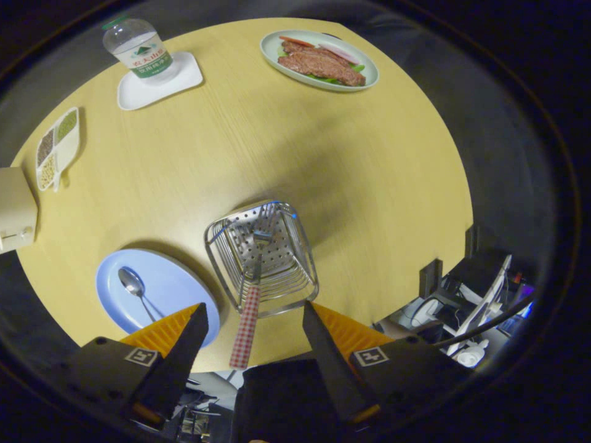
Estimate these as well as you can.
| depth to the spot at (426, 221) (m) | 0.31 |
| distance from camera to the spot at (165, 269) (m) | 0.21 |
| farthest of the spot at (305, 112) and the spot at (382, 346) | spot at (305, 112) |
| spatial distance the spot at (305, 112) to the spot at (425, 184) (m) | 0.24 |
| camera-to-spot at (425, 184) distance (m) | 0.30 |
